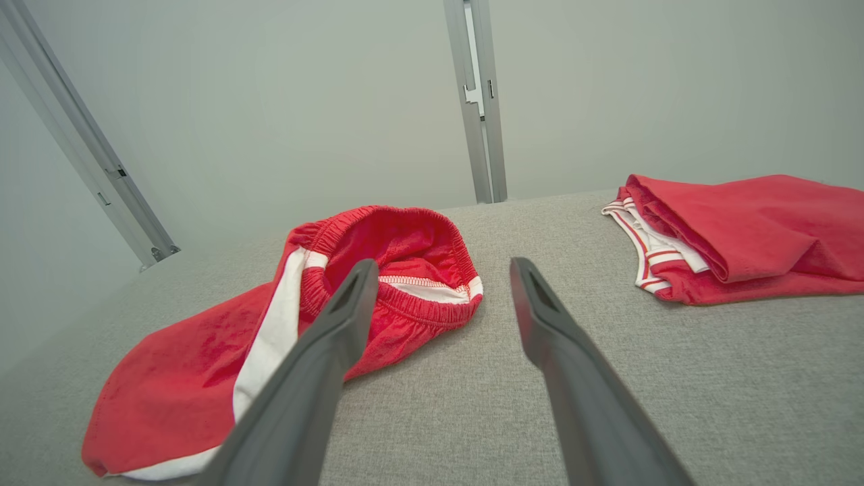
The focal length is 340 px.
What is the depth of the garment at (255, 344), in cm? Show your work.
Real span ≈ 32.7 cm
Opposite edges: (84, 439), (458, 233)
Span in the image = √((458 − 84)² + (439 − 233)²) = 427 px
Distance = focal length × real span ÷ span in the image = 340 × 32.7 ÷ 427 = 26.0 cm
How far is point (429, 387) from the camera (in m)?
0.231
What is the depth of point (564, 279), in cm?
29.2
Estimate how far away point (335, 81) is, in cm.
70.6
